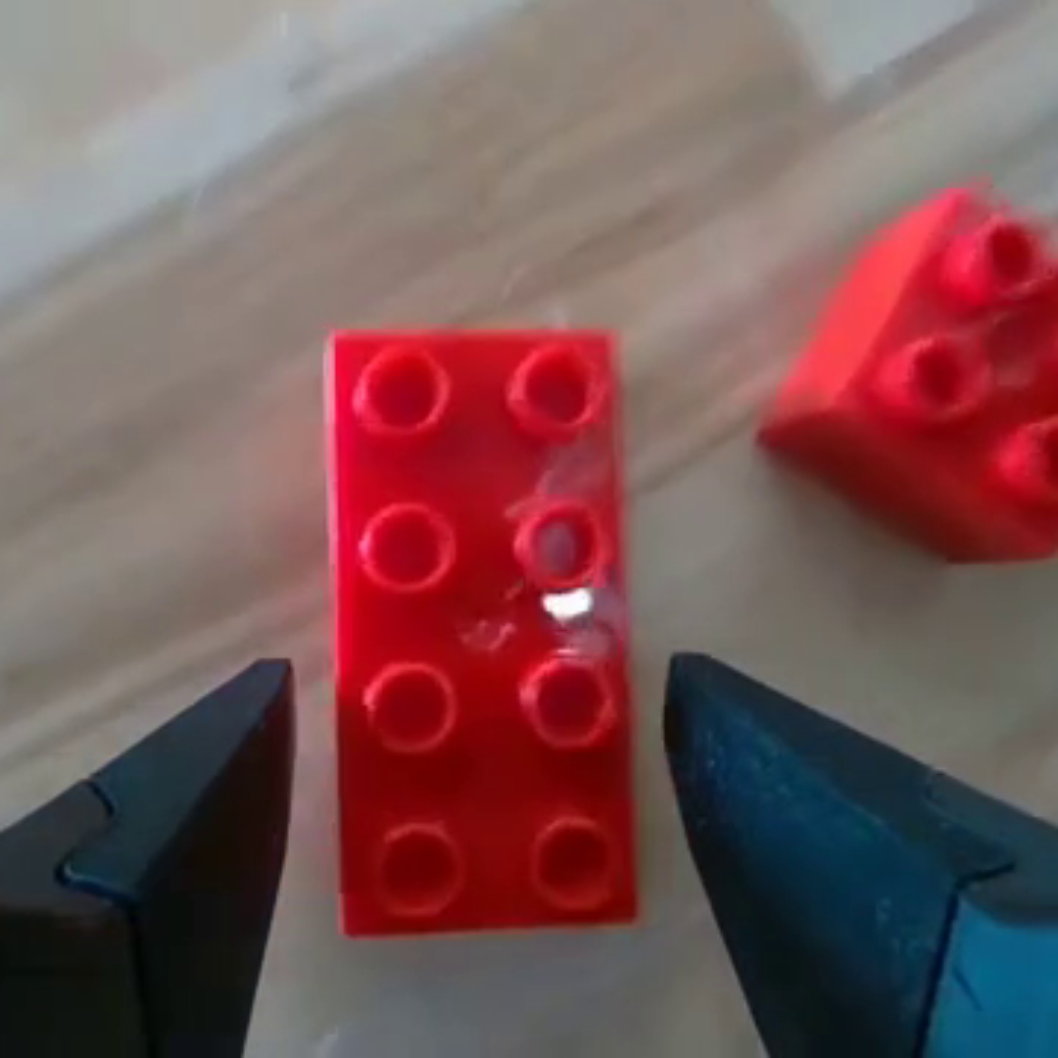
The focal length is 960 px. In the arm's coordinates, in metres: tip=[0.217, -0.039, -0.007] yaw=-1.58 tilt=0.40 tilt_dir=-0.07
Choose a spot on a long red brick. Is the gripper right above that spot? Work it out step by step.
Long red brick: at (480, 627)
Going straight down, the gripper lands at: (495, 694)
Error right in the image: about -0.002 m
Error up in the image: about 0.008 m
Image right, in the arm's axes = (cos(yaw), sin(yaw)) = (cos(-1.58), sin(-1.58)) = (-0.009, -1.000)
Image up, in the arm's axes = (-sin(yaw), cos(yaw)) = (1.000, -0.009)
Move = error right * image right + error up * image up = -0.002 * (-0.009, -1.000) + 0.008 * (1.000, -0.009) = (0.008, 0.002) m
Goal = tip + move = (0.217, -0.039) + (0.008, 0.002) = (0.225, -0.037) m
Length of the move = sqrt(0.008^2 + 0.002^2) = 0.008 m
Lined up (within 0.02 m)? 0.008 < 0.02, so yes
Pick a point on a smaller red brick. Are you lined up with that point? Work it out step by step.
Smaller red brick: at (971, 383)
Going straight down, the gripper lands at: (495, 694)
Error right in the image: about 0.053 m
Error up in the image: about 0.035 m
Image right, in the arm's axes = (cos(yaw), sin(yaw)) = (cos(-1.58), sin(-1.58)) = (-0.009, -1.000)
Image up, in the arm's axes = (-sin(yaw), cos(yaw)) = (1.000, -0.009)
Move = error right * image right + error up * image up = 0.053 * (-0.009, -1.000) + 0.035 * (1.000, -0.009) = (0.035, -0.053) m
Goal = tip + move = (0.217, -0.039) + (0.035, -0.053) = (0.252, -0.092) m
Length of the move = sqrt(0.035^2 + (-0.053)^2) = 0.064 m
Lined up (within 0.02 m)? 0.064 >= 0.02, so no
